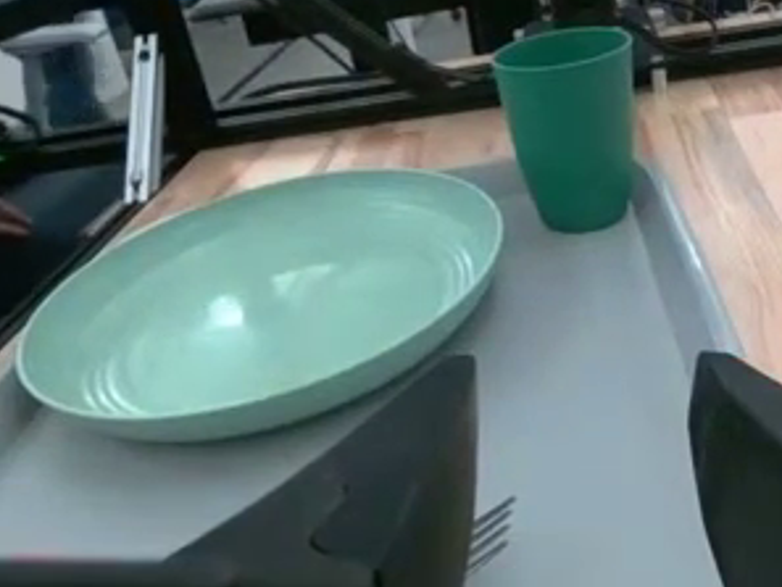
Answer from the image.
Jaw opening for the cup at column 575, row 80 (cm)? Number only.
6.9

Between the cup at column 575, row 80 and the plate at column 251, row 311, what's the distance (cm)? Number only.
22.0

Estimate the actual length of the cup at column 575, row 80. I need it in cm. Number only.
12.6

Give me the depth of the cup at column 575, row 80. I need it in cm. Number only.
46.0

